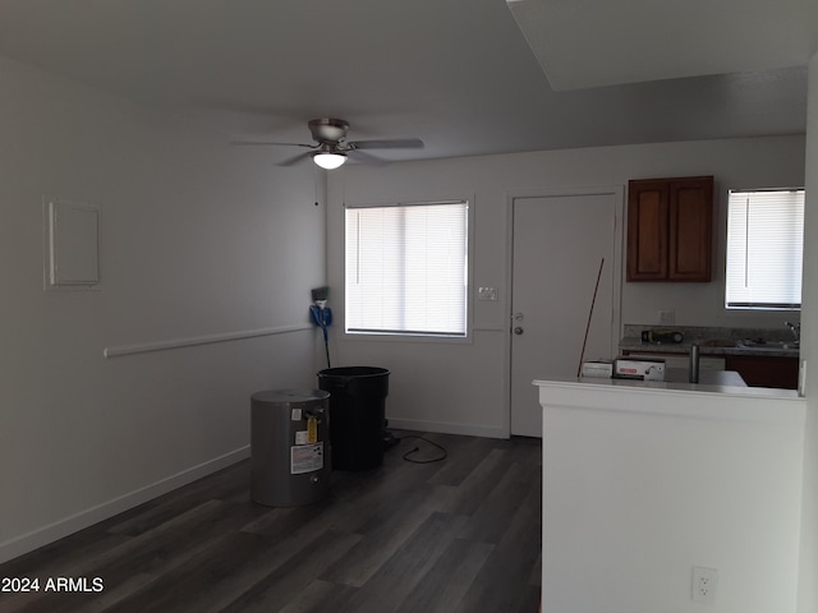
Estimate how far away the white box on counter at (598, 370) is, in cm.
253.3
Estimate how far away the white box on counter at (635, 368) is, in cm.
245.9
